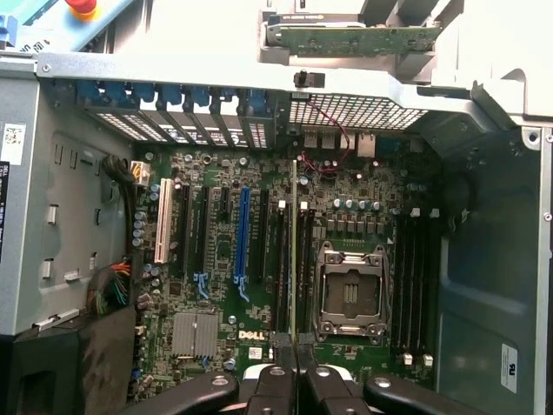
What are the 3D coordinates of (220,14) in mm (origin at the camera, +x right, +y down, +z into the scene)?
(-64, -221, 392)

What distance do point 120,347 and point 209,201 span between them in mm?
158

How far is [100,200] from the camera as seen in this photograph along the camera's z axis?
30.6 centimetres

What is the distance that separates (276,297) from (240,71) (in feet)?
0.730

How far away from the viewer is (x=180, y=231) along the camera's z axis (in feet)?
1.154

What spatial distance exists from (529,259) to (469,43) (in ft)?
0.928

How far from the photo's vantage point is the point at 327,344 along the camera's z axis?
35.3cm

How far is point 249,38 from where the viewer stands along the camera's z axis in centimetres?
39.0

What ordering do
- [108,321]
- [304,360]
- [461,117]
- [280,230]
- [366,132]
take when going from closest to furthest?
[304,360]
[461,117]
[108,321]
[366,132]
[280,230]

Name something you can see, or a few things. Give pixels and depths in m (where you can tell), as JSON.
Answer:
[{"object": "CPU socket", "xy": [351, 291], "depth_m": 0.355}, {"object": "ram", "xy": [294, 260]}]

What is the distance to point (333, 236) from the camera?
14.20 inches

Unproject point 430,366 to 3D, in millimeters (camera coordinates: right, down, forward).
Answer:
(161, 166, 351)

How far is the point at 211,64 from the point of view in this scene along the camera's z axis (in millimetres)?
217

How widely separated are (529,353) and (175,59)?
0.997 feet

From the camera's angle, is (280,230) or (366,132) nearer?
(366,132)

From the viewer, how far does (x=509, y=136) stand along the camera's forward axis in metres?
0.232

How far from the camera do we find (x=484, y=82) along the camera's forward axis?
22.2 cm

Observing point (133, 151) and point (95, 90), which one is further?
point (133, 151)
